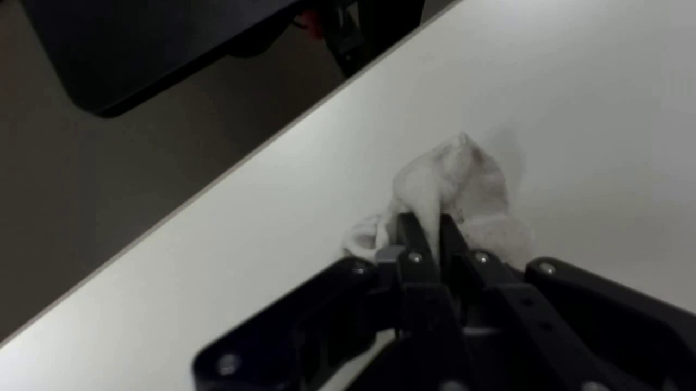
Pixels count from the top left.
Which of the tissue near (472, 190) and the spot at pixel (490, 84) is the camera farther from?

spot at pixel (490, 84)

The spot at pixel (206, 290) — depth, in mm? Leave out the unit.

194

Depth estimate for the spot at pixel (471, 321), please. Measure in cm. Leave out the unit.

12.6

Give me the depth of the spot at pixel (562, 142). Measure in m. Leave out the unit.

0.191

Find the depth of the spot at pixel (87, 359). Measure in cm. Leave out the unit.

19.5

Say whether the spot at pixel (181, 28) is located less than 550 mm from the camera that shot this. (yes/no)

Yes

